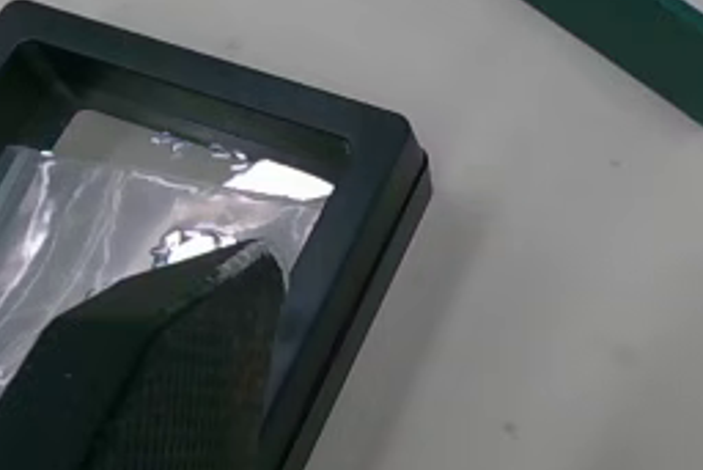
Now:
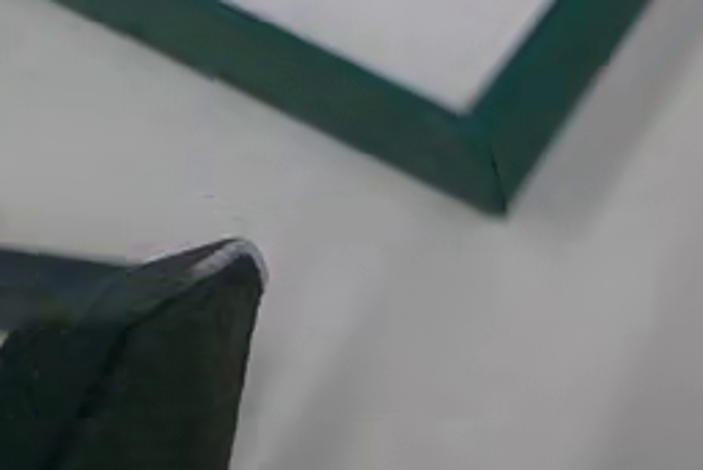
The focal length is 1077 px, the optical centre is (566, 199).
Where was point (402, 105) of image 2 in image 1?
[646, 6]
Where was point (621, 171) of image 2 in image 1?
out of view
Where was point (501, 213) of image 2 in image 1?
out of view
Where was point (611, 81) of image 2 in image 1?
out of view
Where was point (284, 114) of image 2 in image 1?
out of view
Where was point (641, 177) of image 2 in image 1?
out of view
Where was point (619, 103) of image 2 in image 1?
out of view
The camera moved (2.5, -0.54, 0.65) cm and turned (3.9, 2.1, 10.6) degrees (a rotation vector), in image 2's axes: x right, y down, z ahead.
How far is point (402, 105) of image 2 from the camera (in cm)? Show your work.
In image 1: (646, 6)
Lens distortion: small
Without the rotation = (646, 6) rotated by (-3.9, -2.1, -10.6) degrees = (576, 73)
Parallax in x = 576 − 402 = 174 px
Pixels from centre = 576 − 566 = 10 px
Depth = (focal length × move right − pixels from centre × move ahead) ÷ parallax = (1077 × 2.5 − 10 × 0.65) ÷ 174 = (2692.5 − 6.5) ÷ 174 = 2686 ÷ 174 = 15.4 cm
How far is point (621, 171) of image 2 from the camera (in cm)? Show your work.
In image 1: out of view, so can't triangulate
Estimated depth ≈ 16.1 cm
